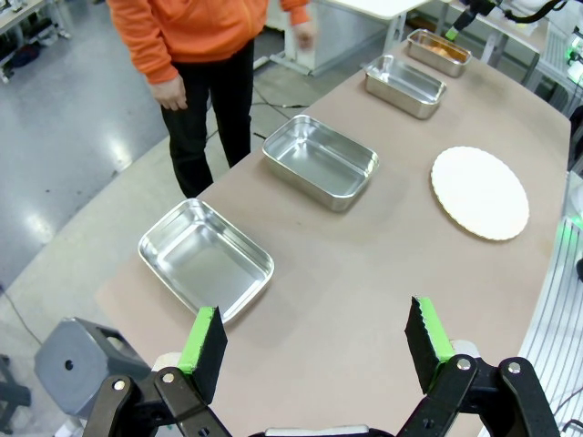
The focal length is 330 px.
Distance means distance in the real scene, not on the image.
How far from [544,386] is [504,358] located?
0.273 meters

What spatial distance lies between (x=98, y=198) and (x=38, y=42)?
9.900ft

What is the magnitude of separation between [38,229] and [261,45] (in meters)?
2.159

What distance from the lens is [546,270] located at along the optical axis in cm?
49.4

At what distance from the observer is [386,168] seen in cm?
60.5

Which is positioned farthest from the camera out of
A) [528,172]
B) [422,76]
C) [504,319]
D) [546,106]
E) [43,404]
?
[43,404]

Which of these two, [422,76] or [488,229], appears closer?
[488,229]

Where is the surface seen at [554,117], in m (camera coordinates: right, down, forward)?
(0.812, -0.326, 0.751)

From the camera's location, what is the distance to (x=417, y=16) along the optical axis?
2.775 meters

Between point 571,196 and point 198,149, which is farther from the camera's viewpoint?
point 198,149

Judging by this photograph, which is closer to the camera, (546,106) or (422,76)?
(422,76)

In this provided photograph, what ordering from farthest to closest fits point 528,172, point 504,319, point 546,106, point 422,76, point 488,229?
1. point 546,106
2. point 422,76
3. point 528,172
4. point 488,229
5. point 504,319

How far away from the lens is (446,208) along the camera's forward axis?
21.36 inches

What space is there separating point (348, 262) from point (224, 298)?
7.68 inches

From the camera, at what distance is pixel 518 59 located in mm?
2491

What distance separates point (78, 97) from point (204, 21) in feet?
7.129

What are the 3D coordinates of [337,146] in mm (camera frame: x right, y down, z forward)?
(85, -142, 593)

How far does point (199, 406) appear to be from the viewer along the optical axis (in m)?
0.084

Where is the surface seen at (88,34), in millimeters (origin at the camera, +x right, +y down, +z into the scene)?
(-2345, -2193, 2864)

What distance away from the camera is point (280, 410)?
0.389 metres

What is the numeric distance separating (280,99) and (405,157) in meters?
1.601

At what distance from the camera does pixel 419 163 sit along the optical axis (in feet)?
2.018

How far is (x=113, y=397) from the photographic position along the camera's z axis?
84mm
